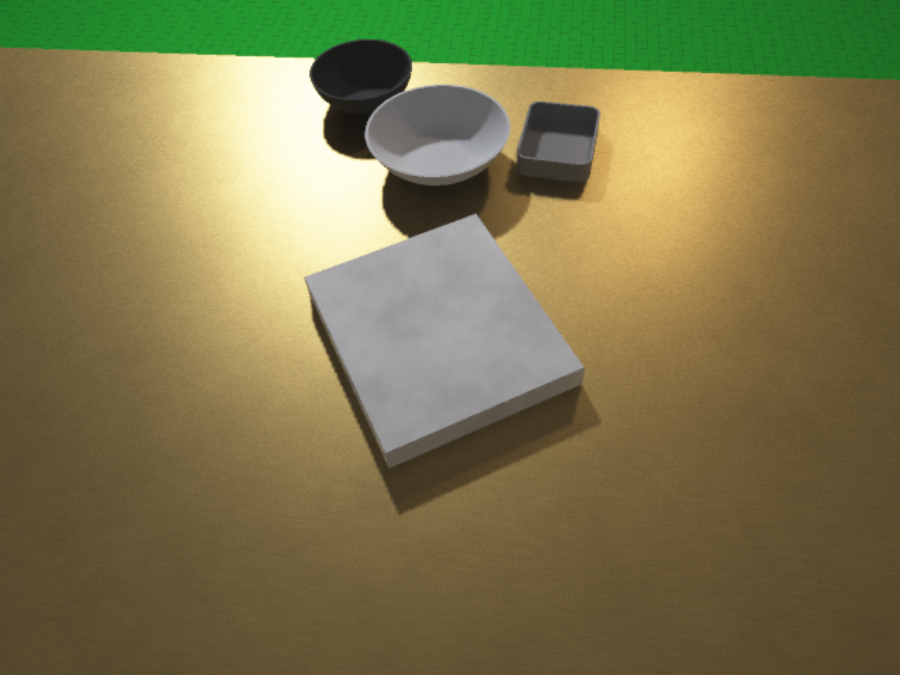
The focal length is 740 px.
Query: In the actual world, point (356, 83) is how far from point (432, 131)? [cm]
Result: approximately 13.2 centimeters
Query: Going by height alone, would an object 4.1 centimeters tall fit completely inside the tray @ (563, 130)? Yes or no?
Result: no
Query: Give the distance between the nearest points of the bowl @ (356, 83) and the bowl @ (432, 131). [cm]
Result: approximately 0.9 centimeters
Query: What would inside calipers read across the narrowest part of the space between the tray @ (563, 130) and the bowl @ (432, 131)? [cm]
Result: approximately 1.5 centimeters
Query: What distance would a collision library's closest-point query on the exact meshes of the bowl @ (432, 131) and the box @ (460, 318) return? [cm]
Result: approximately 4.4 centimeters
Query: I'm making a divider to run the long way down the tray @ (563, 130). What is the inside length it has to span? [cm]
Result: approximately 9.0 centimeters
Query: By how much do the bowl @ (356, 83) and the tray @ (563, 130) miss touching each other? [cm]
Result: approximately 13.6 centimeters
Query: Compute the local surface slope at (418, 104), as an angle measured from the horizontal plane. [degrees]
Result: approximately 56°
